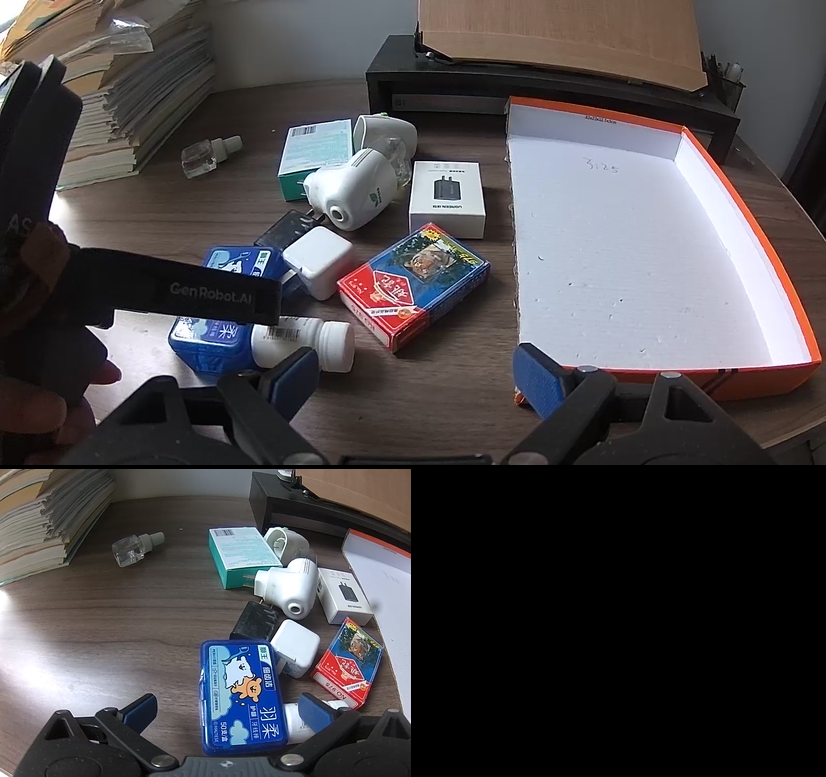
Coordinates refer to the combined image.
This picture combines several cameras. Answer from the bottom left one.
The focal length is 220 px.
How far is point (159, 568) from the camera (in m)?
0.268
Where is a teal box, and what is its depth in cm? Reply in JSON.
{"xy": [243, 552], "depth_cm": 24.8}
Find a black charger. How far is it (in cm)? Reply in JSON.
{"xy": [254, 621], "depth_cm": 20.2}
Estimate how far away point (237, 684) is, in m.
0.156
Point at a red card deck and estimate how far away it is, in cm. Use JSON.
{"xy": [348, 663], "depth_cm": 18.9}
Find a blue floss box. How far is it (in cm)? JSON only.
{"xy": [243, 697], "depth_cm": 15.1}
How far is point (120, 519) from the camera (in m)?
0.351
